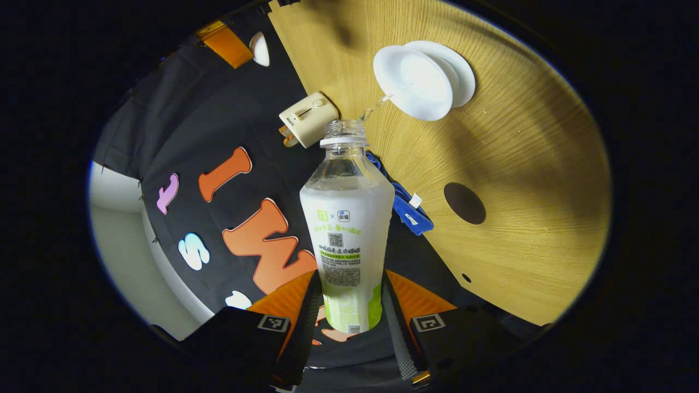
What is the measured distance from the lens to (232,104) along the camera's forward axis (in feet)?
1.486

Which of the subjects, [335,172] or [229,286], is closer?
[335,172]

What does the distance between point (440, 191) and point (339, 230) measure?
0.952 feet

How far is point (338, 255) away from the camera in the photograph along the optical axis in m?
0.095

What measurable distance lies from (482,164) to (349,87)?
1.089 ft

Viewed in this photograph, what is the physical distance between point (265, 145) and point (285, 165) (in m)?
0.121

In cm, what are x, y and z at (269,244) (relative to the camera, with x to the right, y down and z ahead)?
(-29.5, 19.3, 58.4)

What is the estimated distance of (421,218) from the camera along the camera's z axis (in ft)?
1.503

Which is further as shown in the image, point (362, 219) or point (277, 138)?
point (277, 138)

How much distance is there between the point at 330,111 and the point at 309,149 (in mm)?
197

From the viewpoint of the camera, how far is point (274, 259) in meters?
0.579

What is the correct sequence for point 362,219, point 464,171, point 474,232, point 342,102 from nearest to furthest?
point 362,219 → point 464,171 → point 474,232 → point 342,102

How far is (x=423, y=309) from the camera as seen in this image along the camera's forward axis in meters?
0.075

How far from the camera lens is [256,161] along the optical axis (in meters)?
0.586

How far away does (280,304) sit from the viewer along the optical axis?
82mm

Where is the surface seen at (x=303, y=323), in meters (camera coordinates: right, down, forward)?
(-0.023, 0.073, 0.066)

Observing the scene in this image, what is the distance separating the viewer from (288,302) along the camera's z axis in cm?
8.6

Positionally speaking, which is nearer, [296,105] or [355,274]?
[355,274]

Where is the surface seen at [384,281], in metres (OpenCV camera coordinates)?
(0.027, 0.072, 0.118)

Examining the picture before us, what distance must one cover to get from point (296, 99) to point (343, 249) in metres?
0.659

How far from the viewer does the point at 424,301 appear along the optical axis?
83 millimetres

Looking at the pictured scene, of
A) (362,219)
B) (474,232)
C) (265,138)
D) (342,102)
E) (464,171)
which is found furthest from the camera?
(265,138)

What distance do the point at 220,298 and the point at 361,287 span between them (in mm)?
908
